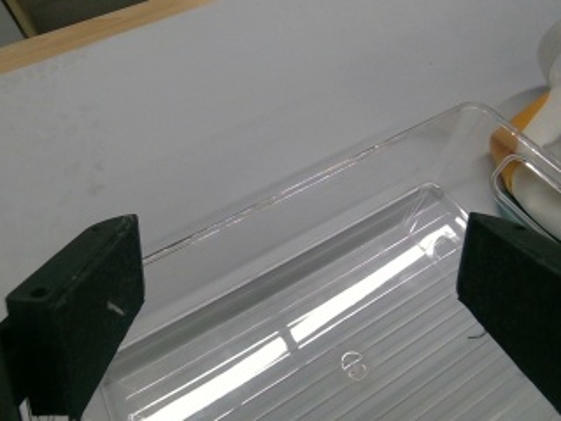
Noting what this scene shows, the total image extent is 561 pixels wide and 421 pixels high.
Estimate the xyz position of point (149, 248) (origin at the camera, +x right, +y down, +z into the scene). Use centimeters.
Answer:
(-8.9, 2.6, 25.3)

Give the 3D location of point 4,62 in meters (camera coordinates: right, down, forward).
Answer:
(-0.290, -0.156, 0.381)

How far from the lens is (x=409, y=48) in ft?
1.212

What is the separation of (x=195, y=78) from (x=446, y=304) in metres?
0.274

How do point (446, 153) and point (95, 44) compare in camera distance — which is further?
point (95, 44)

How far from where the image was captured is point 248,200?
10.77 inches

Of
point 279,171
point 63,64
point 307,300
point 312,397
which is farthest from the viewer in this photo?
point 63,64

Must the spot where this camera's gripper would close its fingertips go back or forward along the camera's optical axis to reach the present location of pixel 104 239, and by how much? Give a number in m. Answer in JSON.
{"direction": "back", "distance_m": 0.035}

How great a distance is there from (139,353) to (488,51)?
1.289 feet

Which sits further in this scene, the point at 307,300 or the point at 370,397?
the point at 307,300

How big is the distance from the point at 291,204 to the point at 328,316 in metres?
0.083

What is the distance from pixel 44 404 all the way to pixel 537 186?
0.277m

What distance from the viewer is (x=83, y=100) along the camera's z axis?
12.89 inches

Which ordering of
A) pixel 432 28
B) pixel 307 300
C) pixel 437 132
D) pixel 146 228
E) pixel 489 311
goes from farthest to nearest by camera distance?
pixel 432 28 → pixel 437 132 → pixel 146 228 → pixel 307 300 → pixel 489 311

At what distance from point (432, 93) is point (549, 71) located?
0.086m

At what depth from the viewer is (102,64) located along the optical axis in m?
0.354

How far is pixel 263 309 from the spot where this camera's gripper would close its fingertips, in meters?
0.128

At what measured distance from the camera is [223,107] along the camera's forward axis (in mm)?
324

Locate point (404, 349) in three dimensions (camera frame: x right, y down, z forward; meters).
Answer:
(0.069, 0.079, 0.218)

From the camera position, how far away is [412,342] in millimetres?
220

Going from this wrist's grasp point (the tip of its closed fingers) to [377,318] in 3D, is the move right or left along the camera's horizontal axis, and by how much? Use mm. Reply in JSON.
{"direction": "right", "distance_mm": 54}

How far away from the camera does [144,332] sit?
0.221 m

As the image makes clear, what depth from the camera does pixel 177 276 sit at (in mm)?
241

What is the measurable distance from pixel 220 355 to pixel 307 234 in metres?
0.095

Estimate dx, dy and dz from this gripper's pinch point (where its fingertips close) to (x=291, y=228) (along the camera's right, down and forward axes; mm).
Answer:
(4, 5, 147)

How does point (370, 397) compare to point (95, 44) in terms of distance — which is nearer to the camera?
point (370, 397)

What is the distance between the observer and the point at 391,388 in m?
0.208
